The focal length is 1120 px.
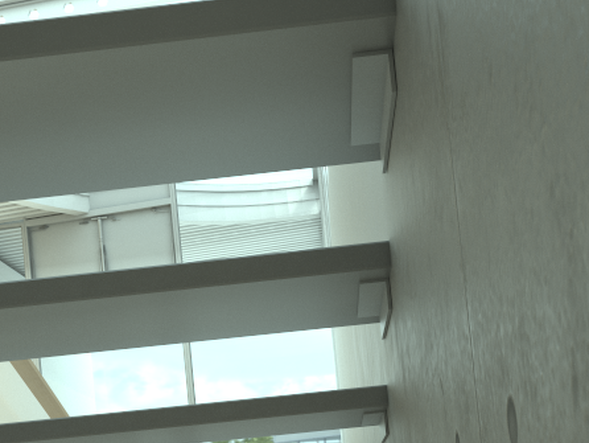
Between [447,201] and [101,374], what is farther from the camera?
[101,374]

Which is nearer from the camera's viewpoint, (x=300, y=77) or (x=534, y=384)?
(x=534, y=384)

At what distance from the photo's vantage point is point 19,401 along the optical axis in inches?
200

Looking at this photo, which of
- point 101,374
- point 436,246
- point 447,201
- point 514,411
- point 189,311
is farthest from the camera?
point 101,374

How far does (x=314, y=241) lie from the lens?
585 inches

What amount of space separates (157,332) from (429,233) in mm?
1019

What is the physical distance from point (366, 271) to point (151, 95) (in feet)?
1.51

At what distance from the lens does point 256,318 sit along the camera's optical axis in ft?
6.40

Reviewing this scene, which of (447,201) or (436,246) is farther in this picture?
(436,246)

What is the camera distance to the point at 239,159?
1627 millimetres

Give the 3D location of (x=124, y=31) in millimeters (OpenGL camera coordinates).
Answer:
(-177, 191, -1240)

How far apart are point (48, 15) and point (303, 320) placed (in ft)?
28.4

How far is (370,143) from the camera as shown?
5.25 ft

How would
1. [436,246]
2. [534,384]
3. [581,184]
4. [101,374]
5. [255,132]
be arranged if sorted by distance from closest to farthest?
[581,184] → [534,384] → [436,246] → [255,132] → [101,374]

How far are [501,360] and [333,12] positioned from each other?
0.63 meters

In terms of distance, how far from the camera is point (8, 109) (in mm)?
1366

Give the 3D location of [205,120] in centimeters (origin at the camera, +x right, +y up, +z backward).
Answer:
(-11, 12, -147)

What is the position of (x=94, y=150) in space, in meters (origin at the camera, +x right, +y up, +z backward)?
(-0.26, 0.09, -1.53)

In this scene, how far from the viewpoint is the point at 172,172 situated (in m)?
1.65

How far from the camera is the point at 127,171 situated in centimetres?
163

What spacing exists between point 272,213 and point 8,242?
11.5ft

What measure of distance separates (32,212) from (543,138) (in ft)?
48.5

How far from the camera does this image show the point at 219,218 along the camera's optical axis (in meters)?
15.0
